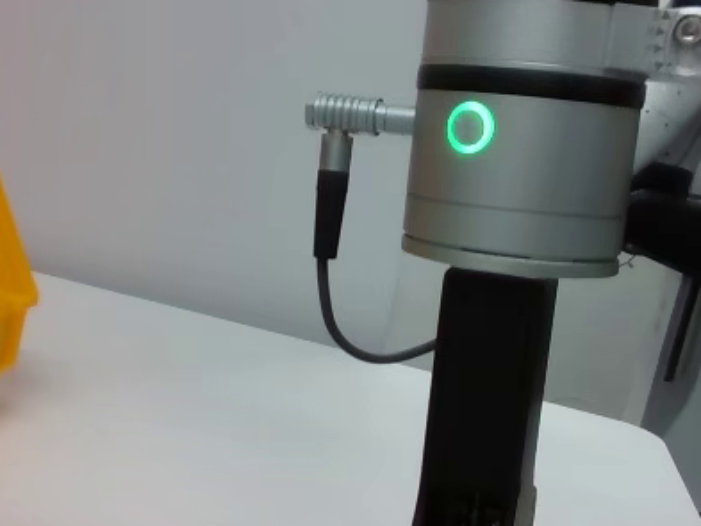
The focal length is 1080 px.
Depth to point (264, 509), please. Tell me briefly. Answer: Close to 0.504 metres.
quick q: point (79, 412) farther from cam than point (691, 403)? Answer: no
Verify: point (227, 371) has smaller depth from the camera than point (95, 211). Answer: yes
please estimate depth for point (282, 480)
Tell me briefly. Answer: I'd estimate 0.540 metres.
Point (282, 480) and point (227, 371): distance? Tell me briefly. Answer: I get 0.165 metres.
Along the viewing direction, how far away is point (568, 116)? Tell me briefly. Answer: I'd estimate 0.230 metres.
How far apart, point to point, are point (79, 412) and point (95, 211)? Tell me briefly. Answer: Close to 0.306 metres.
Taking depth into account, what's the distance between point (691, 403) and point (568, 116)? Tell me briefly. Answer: That's roughly 1.916 metres.
